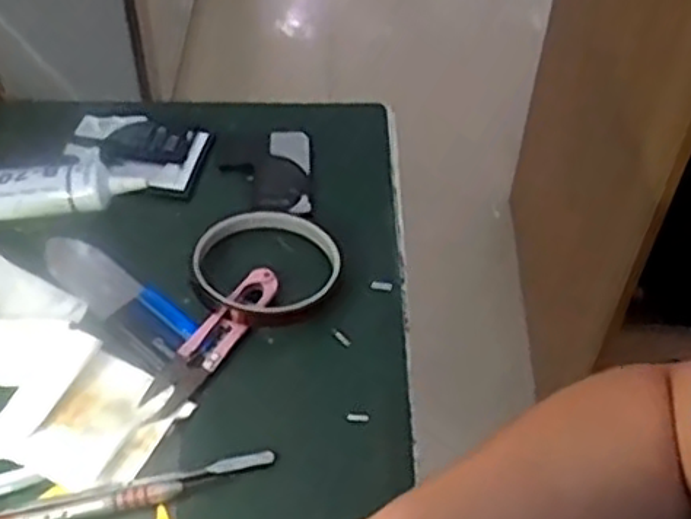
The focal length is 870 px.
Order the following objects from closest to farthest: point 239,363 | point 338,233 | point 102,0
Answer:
point 239,363 < point 338,233 < point 102,0

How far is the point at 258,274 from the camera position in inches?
19.26

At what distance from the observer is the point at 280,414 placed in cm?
44.3

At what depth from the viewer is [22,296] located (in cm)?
49.4

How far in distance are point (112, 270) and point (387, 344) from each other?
0.164 m

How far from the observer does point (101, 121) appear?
0.578 m

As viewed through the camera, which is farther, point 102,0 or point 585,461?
point 102,0

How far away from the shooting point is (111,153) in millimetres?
567

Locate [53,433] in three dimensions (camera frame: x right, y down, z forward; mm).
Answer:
(-142, 84, 427)

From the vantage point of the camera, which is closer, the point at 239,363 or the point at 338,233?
the point at 239,363

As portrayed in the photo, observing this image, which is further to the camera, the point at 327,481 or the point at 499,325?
the point at 499,325

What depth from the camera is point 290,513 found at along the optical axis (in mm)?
408

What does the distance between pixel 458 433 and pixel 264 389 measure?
127.4 centimetres

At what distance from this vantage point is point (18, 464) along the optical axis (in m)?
0.415

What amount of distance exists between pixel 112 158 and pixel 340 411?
0.781 ft

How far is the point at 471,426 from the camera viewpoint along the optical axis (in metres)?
1.684

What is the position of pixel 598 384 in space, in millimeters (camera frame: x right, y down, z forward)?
(122, 60, 419)

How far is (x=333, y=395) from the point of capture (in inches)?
17.79

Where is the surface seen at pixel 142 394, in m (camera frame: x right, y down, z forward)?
(-0.105, 0.069, 0.451)

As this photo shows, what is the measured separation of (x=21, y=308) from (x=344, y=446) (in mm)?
200

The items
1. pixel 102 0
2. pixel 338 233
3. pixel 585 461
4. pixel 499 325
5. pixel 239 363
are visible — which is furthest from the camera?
pixel 499 325

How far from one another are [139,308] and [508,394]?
145.0 centimetres

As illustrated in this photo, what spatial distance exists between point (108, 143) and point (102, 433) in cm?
21.7
